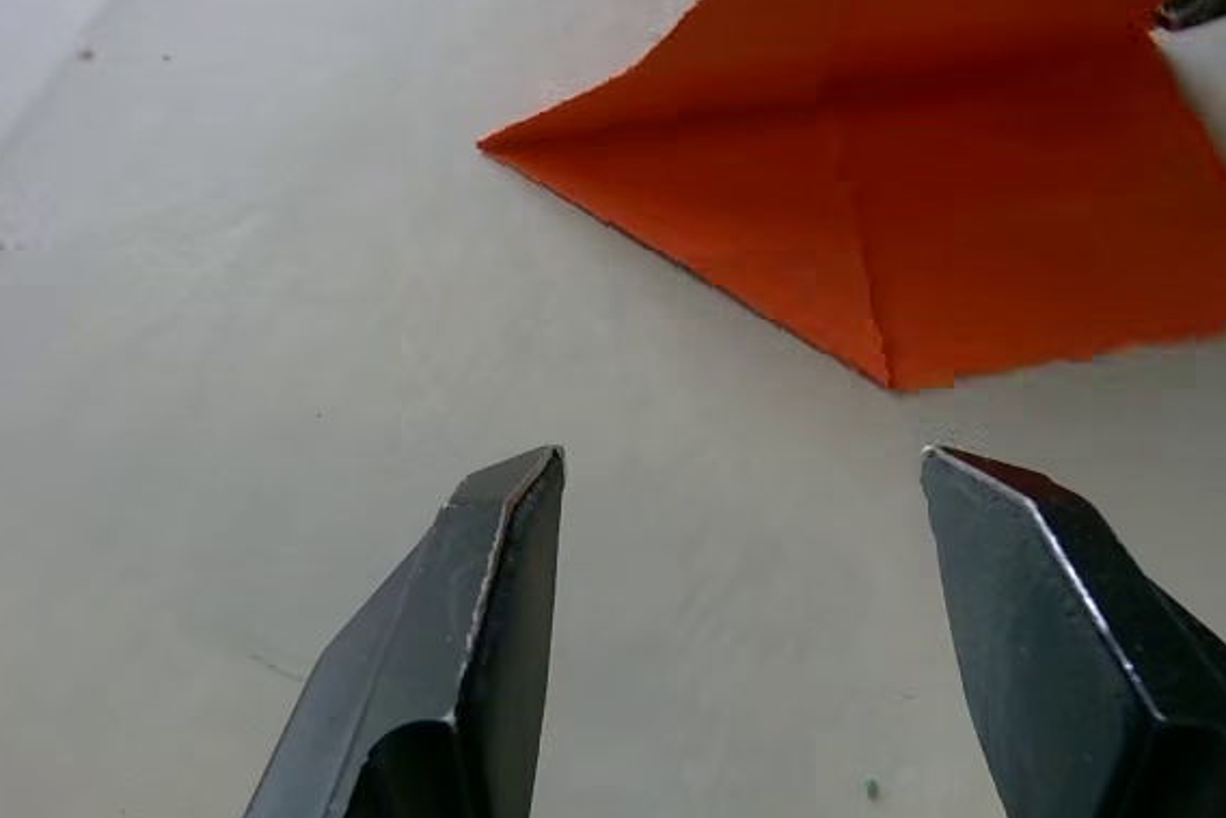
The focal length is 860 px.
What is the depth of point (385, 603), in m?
0.07
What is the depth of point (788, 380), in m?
0.17
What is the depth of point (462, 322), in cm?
18.4
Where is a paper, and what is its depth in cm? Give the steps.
Location: (857, 175)
Edge pixels: (540, 181), (1190, 111)
Size in the image = √((1190 - 540)² + (181 - 111)²) = 654 px
Physical size ≈ 14.5 cm
Depth = focal length · physical size / size in the image = 860 · 14.5 / 654 = 19.1 cm
